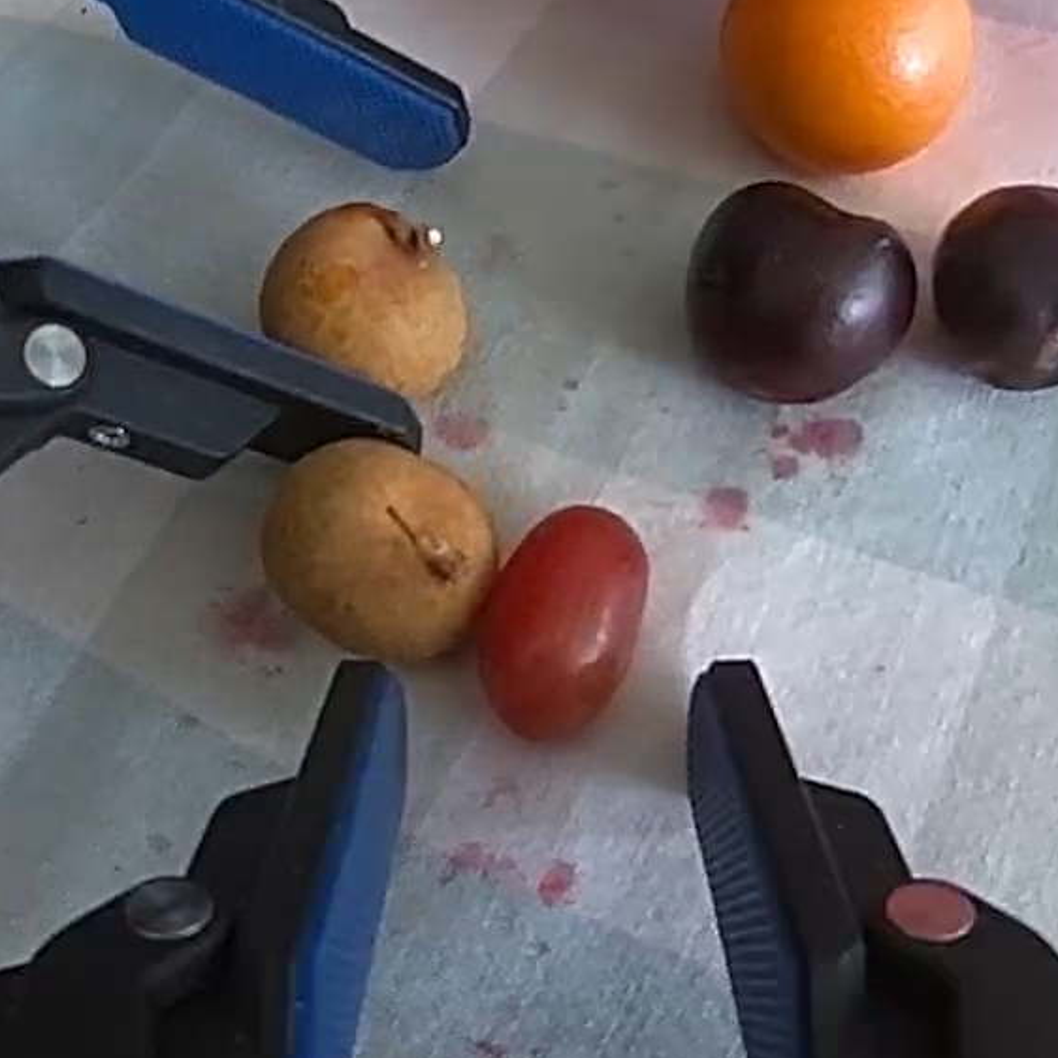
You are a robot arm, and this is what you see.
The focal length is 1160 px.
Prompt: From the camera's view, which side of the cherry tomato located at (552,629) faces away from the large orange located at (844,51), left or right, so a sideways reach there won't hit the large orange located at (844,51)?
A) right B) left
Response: B)

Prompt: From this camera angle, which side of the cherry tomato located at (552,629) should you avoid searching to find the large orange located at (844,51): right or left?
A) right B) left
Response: B)

